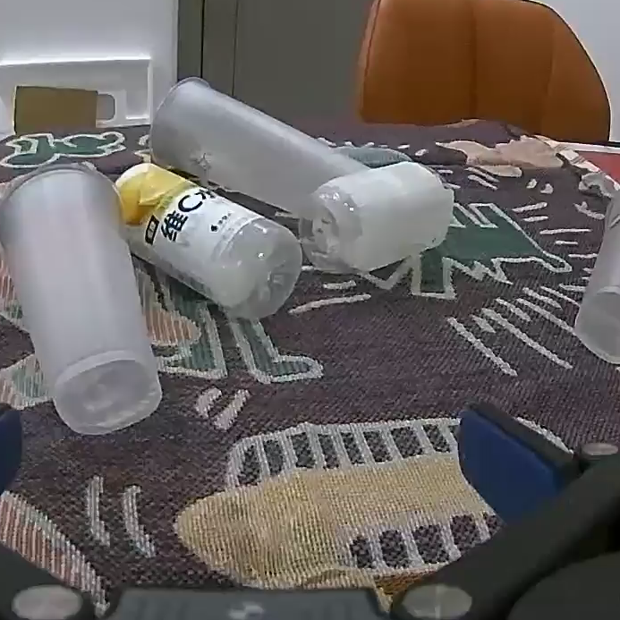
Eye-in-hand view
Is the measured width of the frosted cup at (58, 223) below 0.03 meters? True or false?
False.
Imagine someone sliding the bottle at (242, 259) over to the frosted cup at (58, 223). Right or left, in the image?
left
